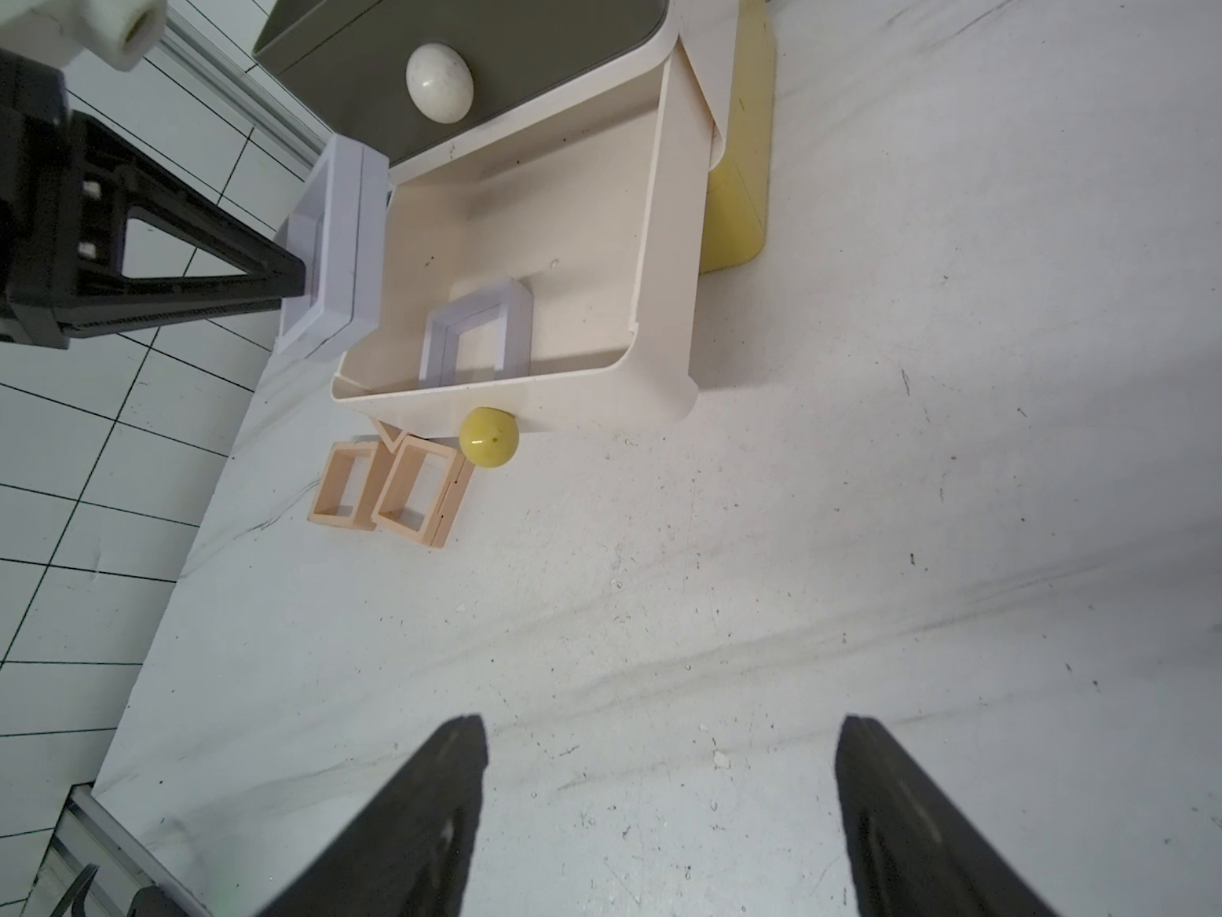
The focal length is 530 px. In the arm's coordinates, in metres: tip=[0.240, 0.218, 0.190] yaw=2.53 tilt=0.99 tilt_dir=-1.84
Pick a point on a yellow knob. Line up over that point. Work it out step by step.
Yellow knob: pixel (488, 430)
Spot straight below the gripper: (843, 731)
Offset right in the image ≈ -0.134 m
Offset up in the image ≈ 0.123 m
Image right, in the arm's axes = (cos(yaw), sin(yaw)) = (cos(2.53), sin(2.53)) = (-0.819, 0.574)
Image up, in the arm's axes = (-sin(yaw), cos(yaw)) = (-0.574, -0.819)
Move = offset right × image right + offset up × image up = -0.134 × (-0.819, 0.574) + 0.123 × (-0.574, -0.819) = (0.039, -0.178) m
New position = tip + move = (0.240, 0.218) + (0.039, -0.178) = (0.279, 0.040) m
Length of the move = √(0.039² + (-0.178)²) = 0.182 m
Lined up before the move (within 0.02 m)? 0.182 ≥ 0.02, so no
